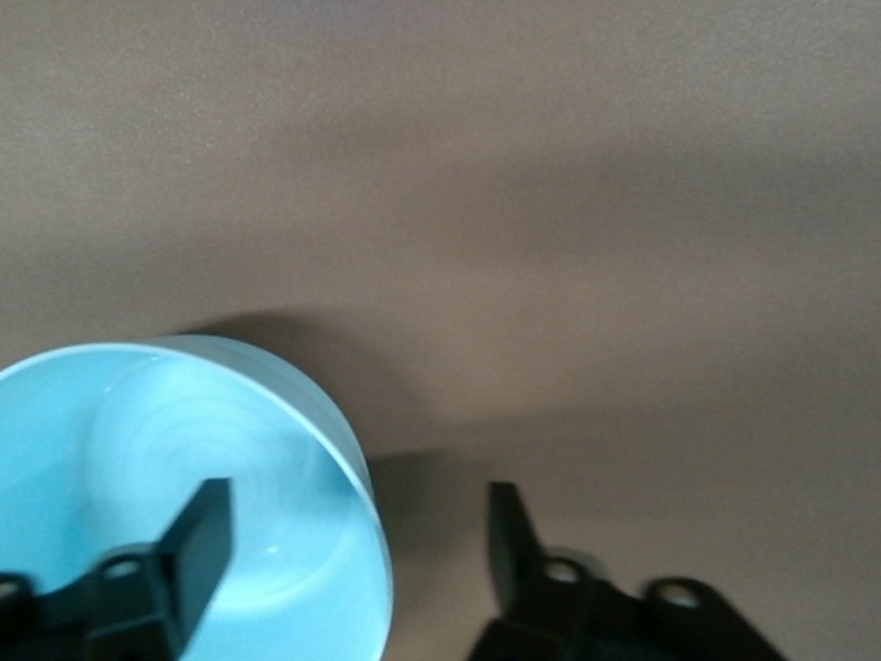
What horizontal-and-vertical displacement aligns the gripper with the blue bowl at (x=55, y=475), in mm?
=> 91 left; 3 up
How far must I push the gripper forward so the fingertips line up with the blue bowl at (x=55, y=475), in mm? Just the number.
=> 13
